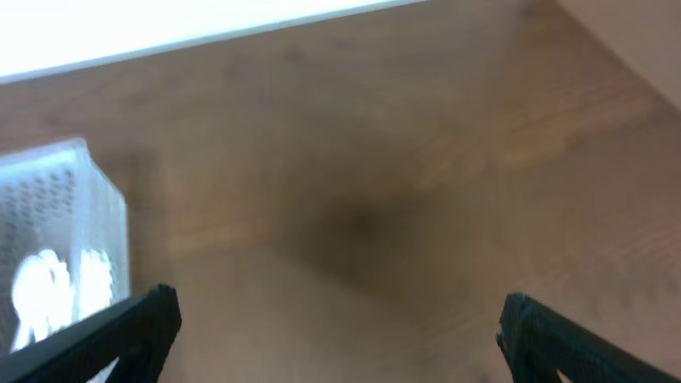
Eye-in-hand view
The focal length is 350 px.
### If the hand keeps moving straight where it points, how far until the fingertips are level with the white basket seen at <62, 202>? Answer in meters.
0.248

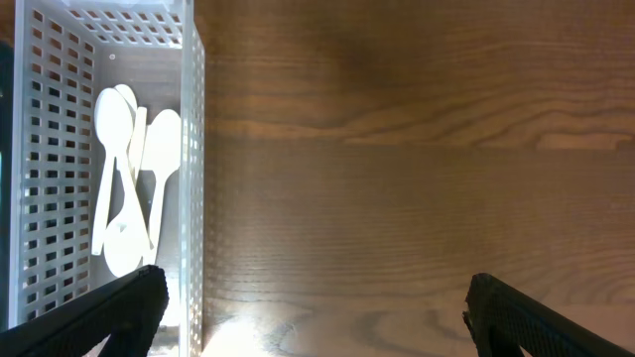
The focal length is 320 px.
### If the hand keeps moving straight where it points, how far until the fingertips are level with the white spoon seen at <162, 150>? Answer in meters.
0.228

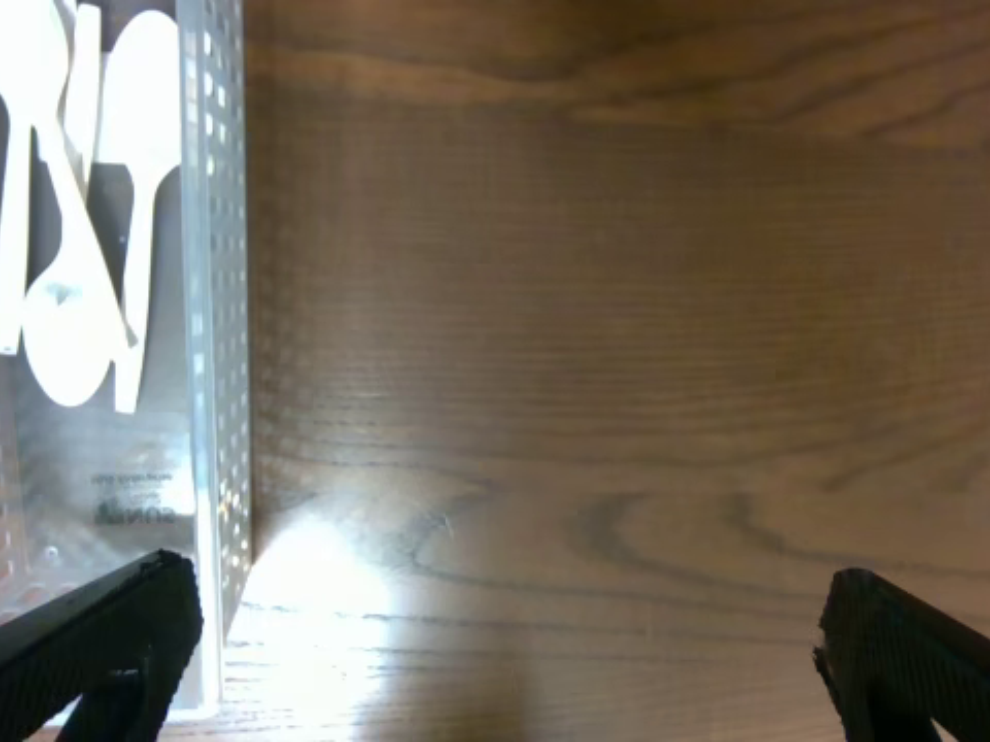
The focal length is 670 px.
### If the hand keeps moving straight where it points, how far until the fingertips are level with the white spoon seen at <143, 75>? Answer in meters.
0.230

